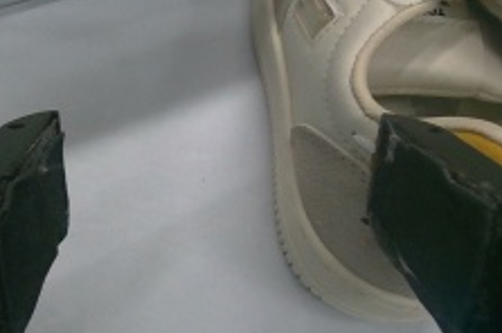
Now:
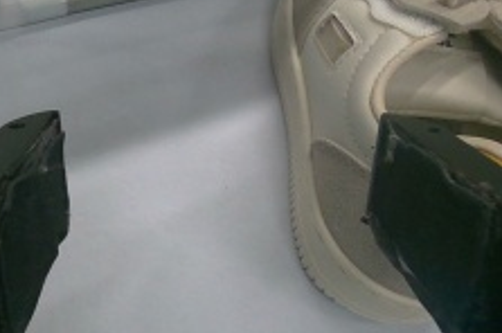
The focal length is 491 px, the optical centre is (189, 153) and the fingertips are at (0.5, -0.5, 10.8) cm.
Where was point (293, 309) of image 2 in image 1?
[279, 309]
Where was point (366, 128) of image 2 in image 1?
[347, 112]
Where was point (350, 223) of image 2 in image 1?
[333, 217]
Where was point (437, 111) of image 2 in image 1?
[430, 88]
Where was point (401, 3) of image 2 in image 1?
out of view
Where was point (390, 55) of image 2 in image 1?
[374, 27]
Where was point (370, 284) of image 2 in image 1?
[357, 282]
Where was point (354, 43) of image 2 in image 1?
[335, 16]
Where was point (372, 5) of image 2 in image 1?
out of view
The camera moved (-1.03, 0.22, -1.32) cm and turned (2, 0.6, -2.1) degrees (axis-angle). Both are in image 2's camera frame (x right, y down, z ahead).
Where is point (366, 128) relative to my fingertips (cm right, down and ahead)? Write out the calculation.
In image 1: (347, 112)
Lens distortion: small
Corrected for the turn = (347, 112) rotated by (-2, -0.6, 2.1) degrees = (342, 135)
Parallax in x = 342 - 366 = -24 px
Pixels from centre = 342 - 189 = 153 px
Depth = (focal length * move right - pixels from centre * move ahead) / parallax = (491 * (-1.03) - 153 * (-1.32)) / (-24) = (-505.73 - (-201.96)) / (-24) = -303.77 / (-24) = 12.7 cm
Right of the camera = (x - centre x) * depth / focal length = (366 - 189) * 12.7 / 491 = 4.6 cm
Down from the camera = (y - centre y) * depth / focal length = (128 - 153) * 12.7 / 491 = -0.6 cm
Offset = (right, down, depth) - fingertips = (4.6, -0.6, 12.7) - (0.5, -0.5, 10.8) = (4.1, -0.1, 1.9) cm
If I closed now, would that point be between the fingertips? no
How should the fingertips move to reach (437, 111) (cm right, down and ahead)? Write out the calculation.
In image 1: (430, 88)
Lens distortion: small, but the parallax is too slight for a reliable depth
Depth by eye ≈ 15.0 cm
Right of the camera = (x - centre x) * depth / focal length = (437 - 189) * 15.0 / 491 = 7.6 cm
Down from the camera = (y - centre y) * depth / focal length = (111 - 153) * 15.0 / 491 = -1.3 cm
Offset = (right, down, depth) - fingertips = (7.6, -1.3, 15.0) - (0.5, -0.5, 10.8) = (7.1, -0.8, 4.2) cm
If I closed now, would that point be between the fingertips? no
